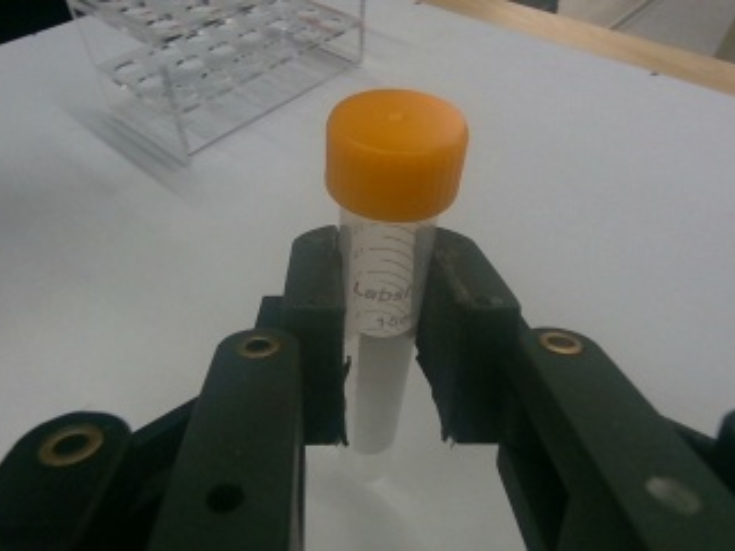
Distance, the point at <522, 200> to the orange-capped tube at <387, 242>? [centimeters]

The distance is about 20 cm.

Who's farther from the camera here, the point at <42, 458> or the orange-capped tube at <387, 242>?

The orange-capped tube at <387, 242> is more distant.

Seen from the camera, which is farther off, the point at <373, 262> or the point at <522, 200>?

My answer is the point at <522, 200>.

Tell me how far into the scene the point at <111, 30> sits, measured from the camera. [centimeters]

It's 39 cm away.

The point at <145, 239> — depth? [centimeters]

24 cm, roughly.

